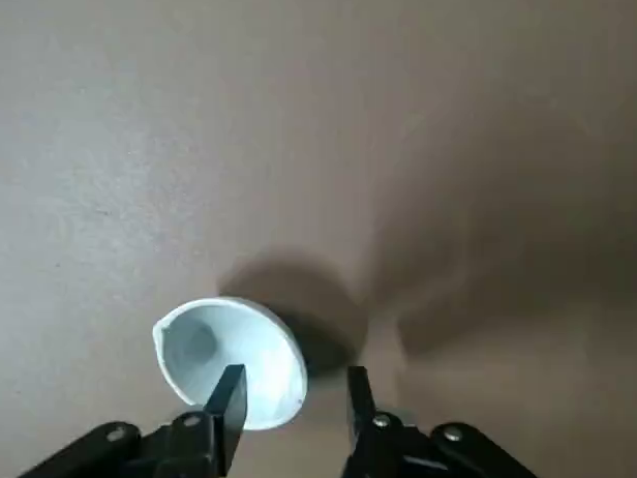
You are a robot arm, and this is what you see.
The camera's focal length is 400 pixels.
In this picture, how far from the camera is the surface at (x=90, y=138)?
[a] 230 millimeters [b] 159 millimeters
b
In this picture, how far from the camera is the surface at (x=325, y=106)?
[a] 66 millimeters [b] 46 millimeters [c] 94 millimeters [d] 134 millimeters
d
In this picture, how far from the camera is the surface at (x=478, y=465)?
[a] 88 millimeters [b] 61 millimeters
a
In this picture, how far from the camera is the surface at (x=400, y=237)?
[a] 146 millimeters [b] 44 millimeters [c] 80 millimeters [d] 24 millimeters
a
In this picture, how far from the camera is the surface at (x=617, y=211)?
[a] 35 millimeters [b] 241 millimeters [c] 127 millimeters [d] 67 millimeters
c
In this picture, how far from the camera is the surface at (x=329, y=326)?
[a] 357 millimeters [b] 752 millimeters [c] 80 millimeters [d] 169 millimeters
d
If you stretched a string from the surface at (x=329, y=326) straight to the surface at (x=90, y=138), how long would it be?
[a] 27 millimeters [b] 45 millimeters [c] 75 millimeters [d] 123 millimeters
d
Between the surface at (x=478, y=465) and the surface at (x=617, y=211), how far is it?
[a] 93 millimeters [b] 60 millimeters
a
